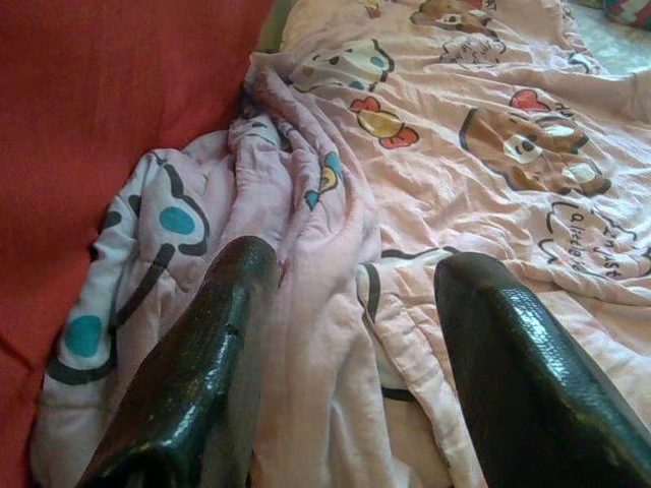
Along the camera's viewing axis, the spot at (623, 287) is 425 millimeters out.
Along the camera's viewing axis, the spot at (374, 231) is 437 millimeters out.
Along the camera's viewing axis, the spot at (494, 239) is 481 millimeters out.
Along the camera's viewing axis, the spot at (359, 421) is 289 millimeters out.
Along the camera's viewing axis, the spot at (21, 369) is 210 millimeters out.
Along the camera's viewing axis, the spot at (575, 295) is 433 millimeters out.
